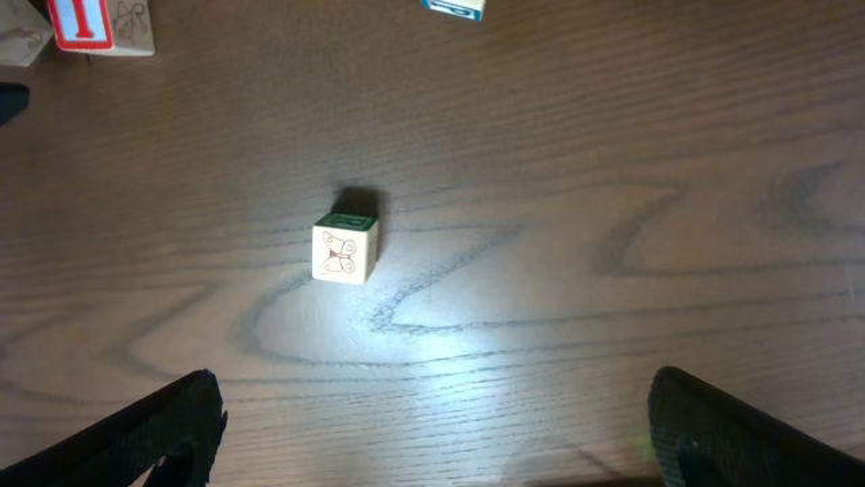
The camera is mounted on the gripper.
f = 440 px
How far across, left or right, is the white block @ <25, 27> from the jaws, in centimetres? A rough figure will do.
22 centimetres to the left
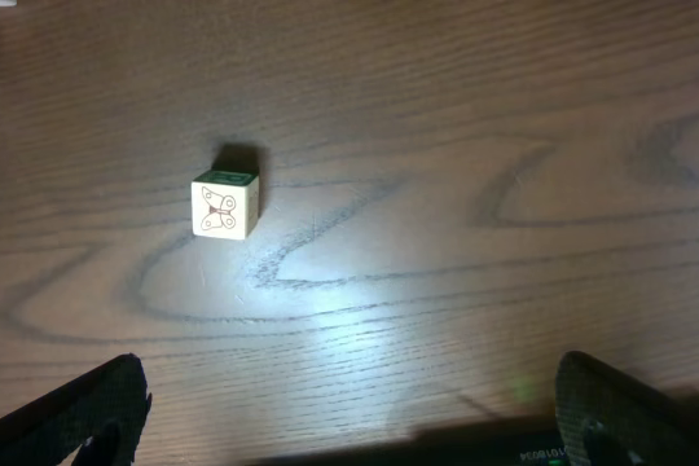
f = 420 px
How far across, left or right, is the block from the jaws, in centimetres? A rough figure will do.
6 centimetres to the left
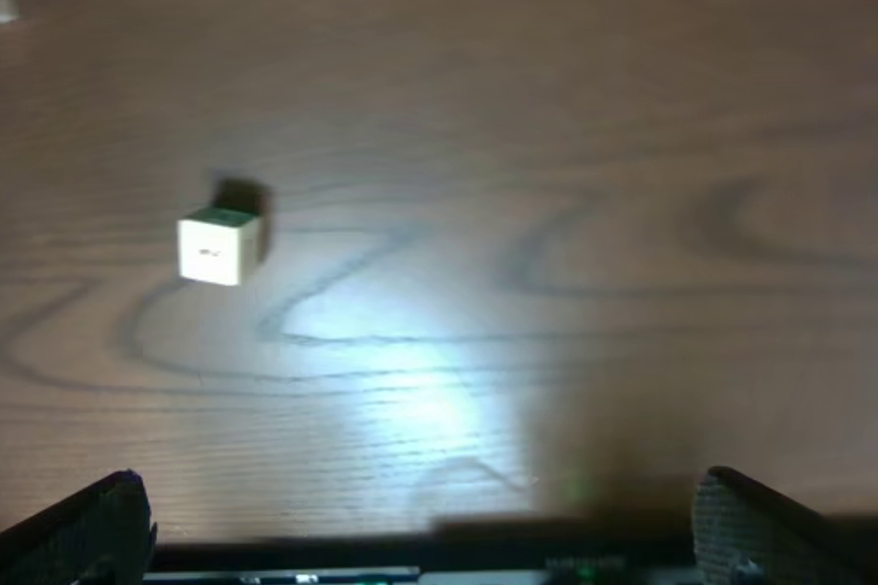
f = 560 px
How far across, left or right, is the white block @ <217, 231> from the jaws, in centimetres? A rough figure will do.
10 centimetres to the left
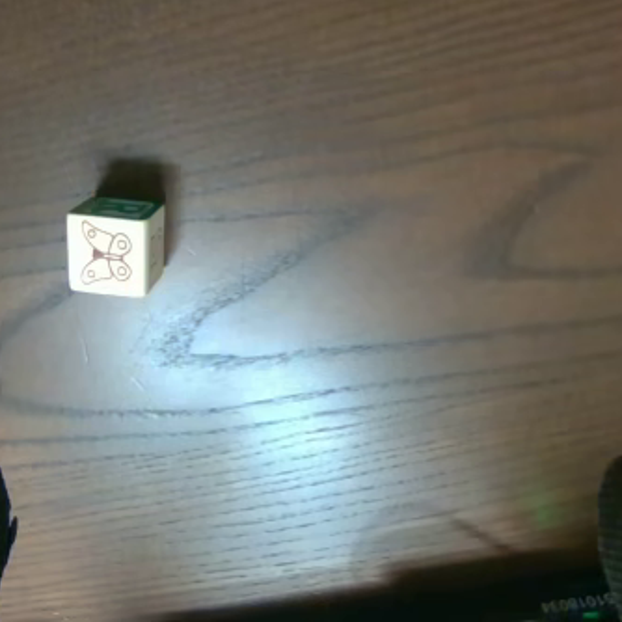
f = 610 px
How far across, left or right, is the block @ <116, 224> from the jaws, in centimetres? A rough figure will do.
7 centimetres to the left
